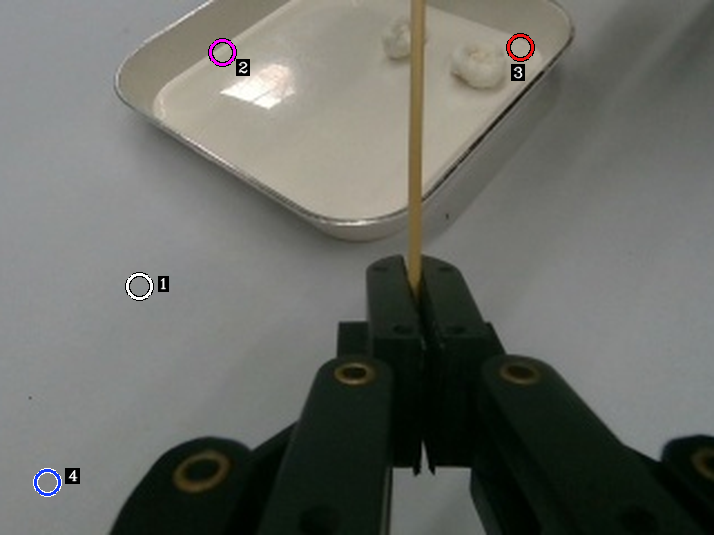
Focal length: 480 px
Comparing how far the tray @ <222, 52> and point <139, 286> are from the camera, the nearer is point <139, 286>.
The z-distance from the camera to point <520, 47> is 21.2 cm.
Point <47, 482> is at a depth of 12.8 cm.
